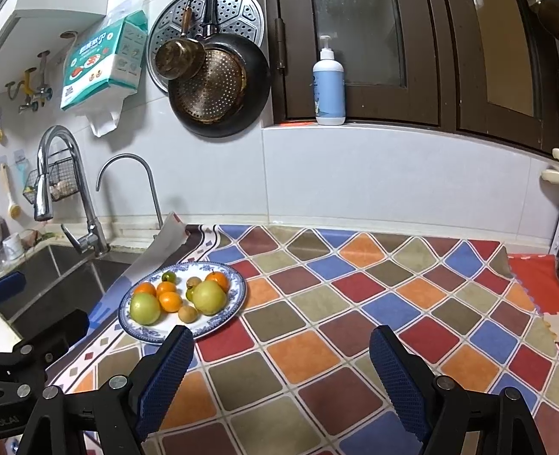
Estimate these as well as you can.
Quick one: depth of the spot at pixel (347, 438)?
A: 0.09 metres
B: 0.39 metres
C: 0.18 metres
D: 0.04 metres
C: 0.18 metres
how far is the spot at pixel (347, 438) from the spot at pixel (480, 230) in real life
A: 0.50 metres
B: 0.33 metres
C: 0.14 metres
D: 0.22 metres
A: 0.50 metres
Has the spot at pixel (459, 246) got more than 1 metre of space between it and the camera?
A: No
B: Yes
A: No
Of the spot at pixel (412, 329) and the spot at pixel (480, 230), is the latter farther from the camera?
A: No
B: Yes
B: Yes
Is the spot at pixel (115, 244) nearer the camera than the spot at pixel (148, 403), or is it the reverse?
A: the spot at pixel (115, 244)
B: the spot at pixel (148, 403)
B: the spot at pixel (148, 403)
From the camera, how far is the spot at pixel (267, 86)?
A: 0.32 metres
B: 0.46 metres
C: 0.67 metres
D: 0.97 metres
B: 0.46 metres
